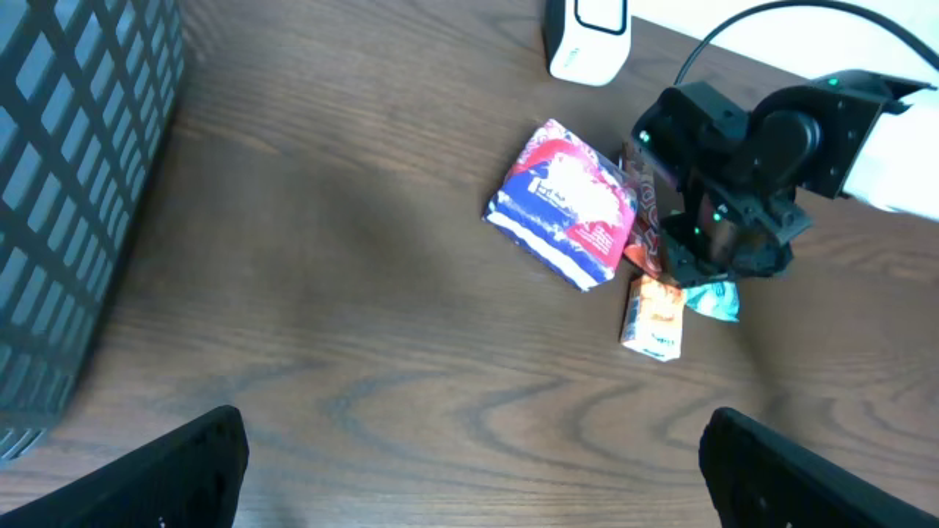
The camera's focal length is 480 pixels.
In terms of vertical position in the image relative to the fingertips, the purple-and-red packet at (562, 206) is further up.
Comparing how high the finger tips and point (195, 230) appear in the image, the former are lower.
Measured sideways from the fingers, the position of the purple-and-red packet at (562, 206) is 8.7 cm right.
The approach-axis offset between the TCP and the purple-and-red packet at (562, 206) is 36.9 cm.
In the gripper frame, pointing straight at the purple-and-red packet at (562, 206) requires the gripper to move down.
